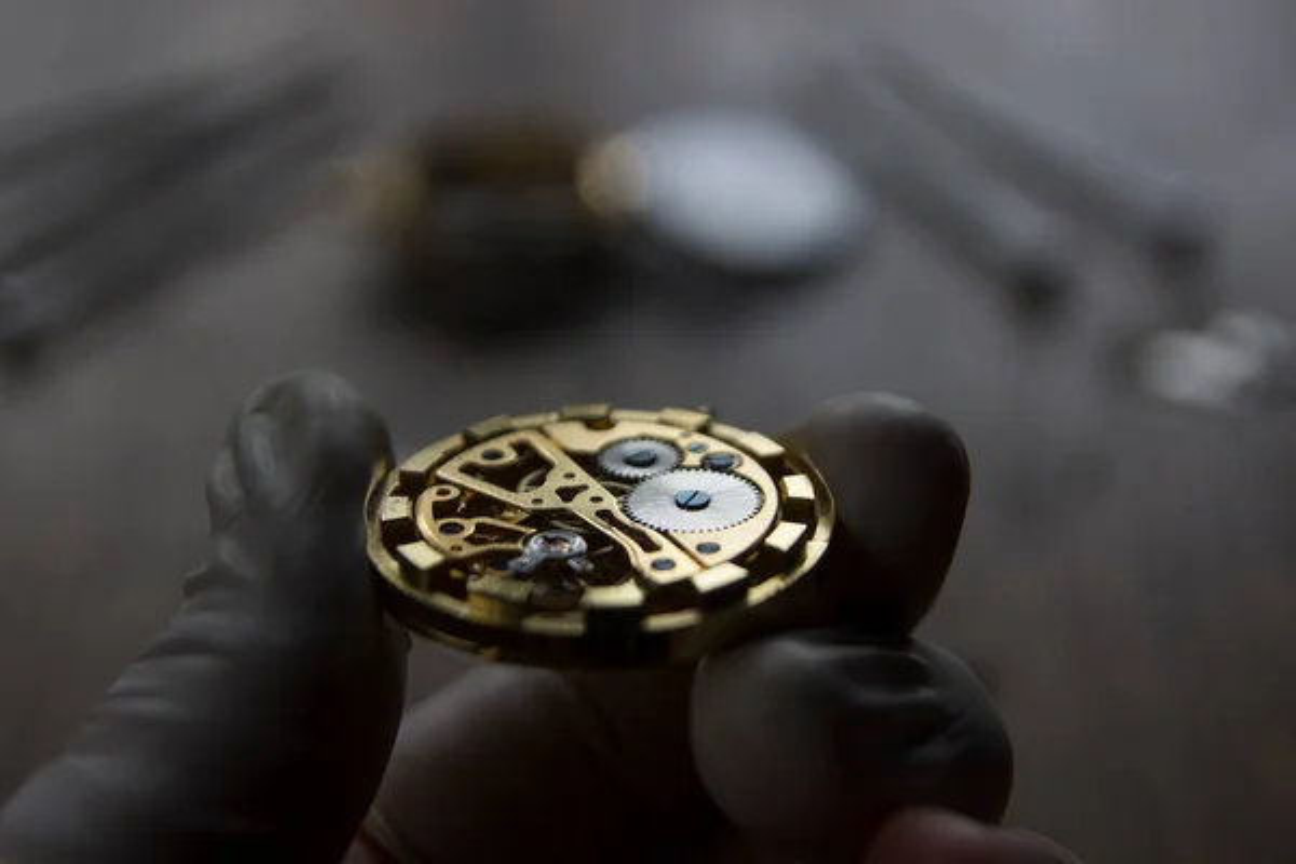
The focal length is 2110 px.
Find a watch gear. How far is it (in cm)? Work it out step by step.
Position in the image: (595, 536)
Endpoints: (370, 549), (832, 523)
Size in the image = sqrt((832 - 370)^2 + (549 - 523)^2) = 463 px
True size ≈ 3.2 cm
Distance from the camera = focal length * true size / size in the image = 2110 * 3.2 / 463 = 14.6 cm
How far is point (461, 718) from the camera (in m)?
0.168
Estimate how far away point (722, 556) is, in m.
0.143
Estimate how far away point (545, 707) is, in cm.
16.7
